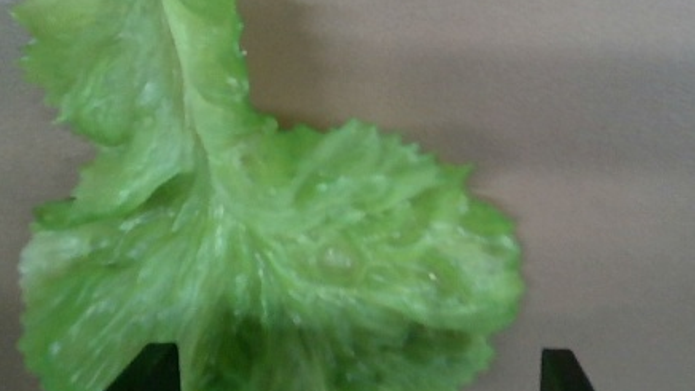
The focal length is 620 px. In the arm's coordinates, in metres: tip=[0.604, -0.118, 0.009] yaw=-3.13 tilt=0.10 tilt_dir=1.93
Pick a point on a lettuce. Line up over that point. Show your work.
Lettuce: pixel (325, 273)
Where the gripper would land: (365, 354)
Error right in the image ≈ -0.009 m
Error up in the image ≈ 0.024 m
Image right, in the arm's axes = (cos(yaw), sin(yaw)) = (cos(-3.13), sin(-3.13)) = (-1.000, -0.012)
Image up, in the arm's axes = (-sin(yaw), cos(yaw)) = (0.012, -1.000)
Move = error right · image right + error up · image up = -0.009 · (-1.000, -0.012) + 0.024 · (0.012, -1.000) = (0.009, -0.024) m
Target = tip + move = (0.604, -0.118) + (0.009, -0.024) = (0.613, -0.142) m
Distance to move = √(0.009² + (-0.024)²) = 0.026 m
Already lined up (within 0.02 m)? 0.026 ≥ 0.02, so no
